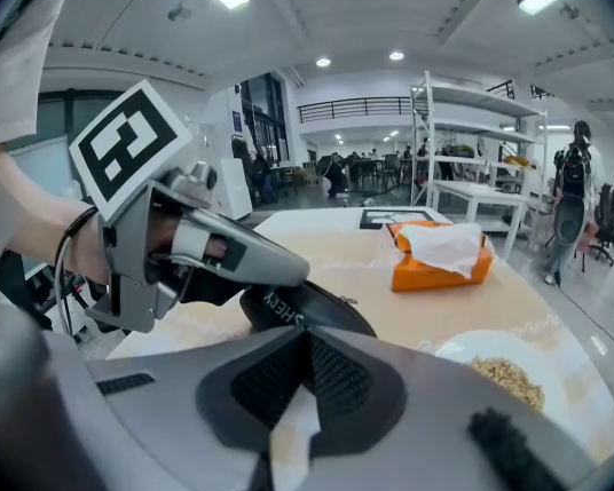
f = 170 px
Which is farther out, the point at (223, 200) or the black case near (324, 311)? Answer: the point at (223, 200)
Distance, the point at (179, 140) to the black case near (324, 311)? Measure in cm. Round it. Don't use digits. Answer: fifteen centimetres
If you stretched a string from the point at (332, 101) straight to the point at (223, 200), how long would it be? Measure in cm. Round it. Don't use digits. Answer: three hundred ninety-eight centimetres
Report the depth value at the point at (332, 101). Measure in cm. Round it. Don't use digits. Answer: three hundred seventy-four centimetres
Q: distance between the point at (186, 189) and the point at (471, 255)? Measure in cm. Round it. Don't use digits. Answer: thirty centimetres
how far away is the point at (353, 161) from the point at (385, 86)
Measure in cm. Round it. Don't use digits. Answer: two hundred forty-six centimetres
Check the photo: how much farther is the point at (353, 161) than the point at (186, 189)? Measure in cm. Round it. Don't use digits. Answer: three hundred forty-nine centimetres
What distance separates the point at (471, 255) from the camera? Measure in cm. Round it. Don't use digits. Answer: seventeen centimetres
